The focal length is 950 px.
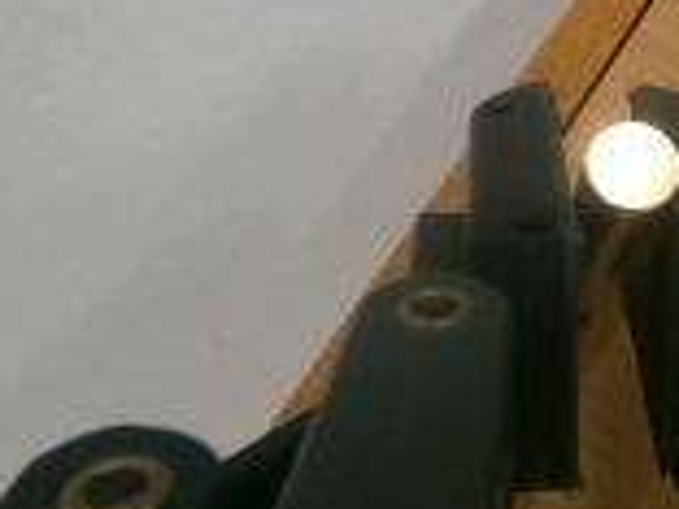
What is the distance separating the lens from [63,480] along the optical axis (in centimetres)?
6.5

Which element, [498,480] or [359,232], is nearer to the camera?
[498,480]

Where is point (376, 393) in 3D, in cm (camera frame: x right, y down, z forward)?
(0.3, 1.0, 6.7)

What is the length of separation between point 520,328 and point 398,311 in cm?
1.1

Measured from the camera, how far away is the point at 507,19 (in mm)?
145

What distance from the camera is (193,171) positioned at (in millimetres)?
134

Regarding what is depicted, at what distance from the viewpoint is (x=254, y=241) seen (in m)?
0.132

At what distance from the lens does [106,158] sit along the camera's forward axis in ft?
0.439

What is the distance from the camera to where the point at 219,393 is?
0.410 feet

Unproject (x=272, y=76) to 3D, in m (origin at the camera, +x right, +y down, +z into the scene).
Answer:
(-0.009, -0.026, 0.139)

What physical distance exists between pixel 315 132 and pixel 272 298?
0.082 ft

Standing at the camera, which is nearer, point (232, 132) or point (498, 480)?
point (498, 480)

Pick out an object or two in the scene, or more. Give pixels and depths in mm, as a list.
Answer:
- small round-headed peg (633, 167): 85 mm

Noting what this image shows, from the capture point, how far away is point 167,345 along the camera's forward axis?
4.98 inches

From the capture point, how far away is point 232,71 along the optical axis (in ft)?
0.457

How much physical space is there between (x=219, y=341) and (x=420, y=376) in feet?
0.206

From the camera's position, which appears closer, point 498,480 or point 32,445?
point 498,480
